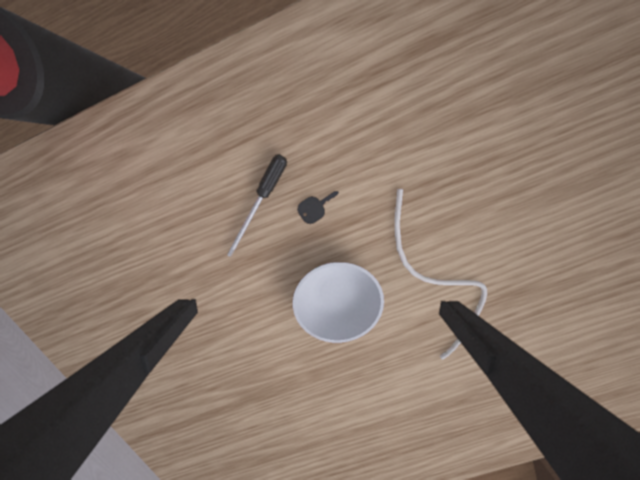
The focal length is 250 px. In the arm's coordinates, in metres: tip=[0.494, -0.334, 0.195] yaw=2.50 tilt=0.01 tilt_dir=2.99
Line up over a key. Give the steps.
Key: pixel (314, 208)
Where the gripper would land: (317, 216)
Gap right in the image ≈ -0.002 m
Gap up in the image ≈ 0.010 m
Image right, in the arm's axes = (cos(yaw), sin(yaw)) = (cos(2.50), sin(2.50)) = (-0.801, 0.598)
Image up, in the arm's axes = (-sin(yaw), cos(yaw)) = (-0.598, -0.801)
Move = gap right · image right + gap up · image up = -0.002 · (-0.801, 0.598) + 0.010 · (-0.598, -0.801) = (-0.004, -0.009) m
Goal = tip + move = (0.494, -0.334) + (-0.004, -0.009) = (0.490, -0.343) m
Length of the move = √((-0.004)² + (-0.009)²) = 0.010 m
Lined up before moving (within 0.02 m)? 0.010 < 0.02, so yes
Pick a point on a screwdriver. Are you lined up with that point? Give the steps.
Screwdriver: pixel (263, 192)
Where the gripper would land: (317, 216)
Gap right in the image ≈ -0.054 m
Gap up in the image ≈ 0.027 m
Image right, in the arm's axes = (cos(yaw), sin(yaw)) = (cos(2.50), sin(2.50)) = (-0.801, 0.598)
Image up, in the arm's axes = (-sin(yaw), cos(yaw)) = (-0.598, -0.801)
Move = gap right · image right + gap up · image up = -0.054 · (-0.801, 0.598) + 0.027 · (-0.598, -0.801) = (0.027, -0.054) m
Goal = tip + move = (0.494, -0.334) + (0.027, -0.054) = (0.521, -0.388) m
Length of the move = √(0.027² + (-0.054)²) = 0.060 m
Lined up (within 0.02 m)? 0.060 ≥ 0.02, so no
